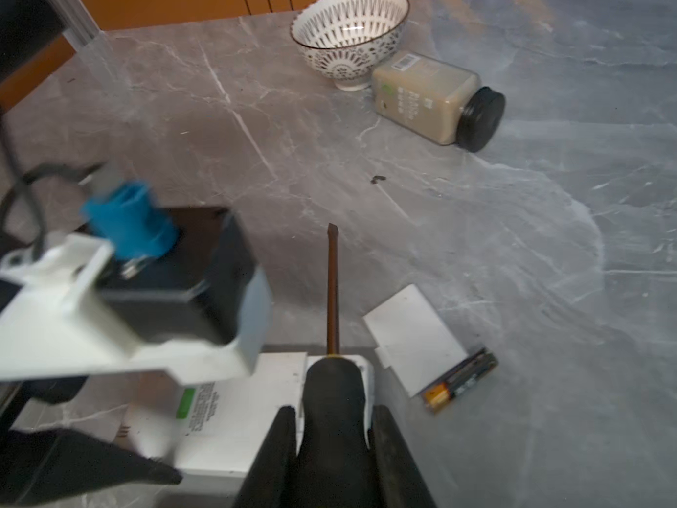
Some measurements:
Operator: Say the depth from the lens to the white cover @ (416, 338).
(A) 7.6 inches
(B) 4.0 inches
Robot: (A) 7.6 inches
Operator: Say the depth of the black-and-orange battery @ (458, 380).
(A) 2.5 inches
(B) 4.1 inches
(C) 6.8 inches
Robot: (C) 6.8 inches
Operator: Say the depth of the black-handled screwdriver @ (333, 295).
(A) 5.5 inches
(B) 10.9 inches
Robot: (A) 5.5 inches
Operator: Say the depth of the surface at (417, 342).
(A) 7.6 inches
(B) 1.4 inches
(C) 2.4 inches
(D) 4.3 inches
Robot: (A) 7.6 inches
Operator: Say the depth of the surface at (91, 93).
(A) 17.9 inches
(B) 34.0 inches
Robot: (A) 17.9 inches
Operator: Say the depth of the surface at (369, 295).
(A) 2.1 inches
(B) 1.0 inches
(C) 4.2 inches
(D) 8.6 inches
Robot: (D) 8.6 inches
